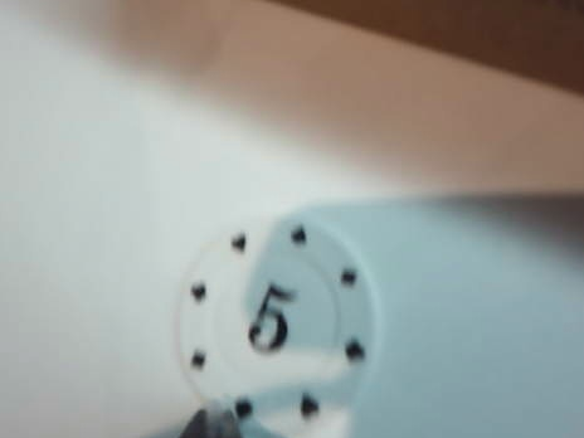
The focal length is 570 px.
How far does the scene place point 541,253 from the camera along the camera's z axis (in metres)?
0.100

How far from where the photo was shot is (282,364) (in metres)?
0.108

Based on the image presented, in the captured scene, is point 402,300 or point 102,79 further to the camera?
point 102,79

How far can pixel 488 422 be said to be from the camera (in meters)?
0.097

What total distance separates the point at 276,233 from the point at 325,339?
0.88 inches

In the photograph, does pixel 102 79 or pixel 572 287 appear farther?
pixel 102 79

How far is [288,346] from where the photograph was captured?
0.108m

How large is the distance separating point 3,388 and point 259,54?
0.091 meters

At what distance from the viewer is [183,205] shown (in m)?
0.121

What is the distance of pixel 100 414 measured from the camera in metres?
0.115

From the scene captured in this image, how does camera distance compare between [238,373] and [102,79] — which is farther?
[102,79]

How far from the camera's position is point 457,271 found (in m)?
0.103

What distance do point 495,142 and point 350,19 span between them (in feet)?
0.128

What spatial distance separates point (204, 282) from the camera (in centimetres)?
11.6

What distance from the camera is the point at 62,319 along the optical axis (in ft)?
0.403

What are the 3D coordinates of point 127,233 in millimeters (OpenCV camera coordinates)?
(-36, 3, 123)

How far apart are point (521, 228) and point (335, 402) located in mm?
45

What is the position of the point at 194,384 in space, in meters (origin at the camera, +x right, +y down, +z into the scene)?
(-0.019, 0.032, 0.111)

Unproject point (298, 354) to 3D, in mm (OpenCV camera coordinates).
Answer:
(1, 25, 107)
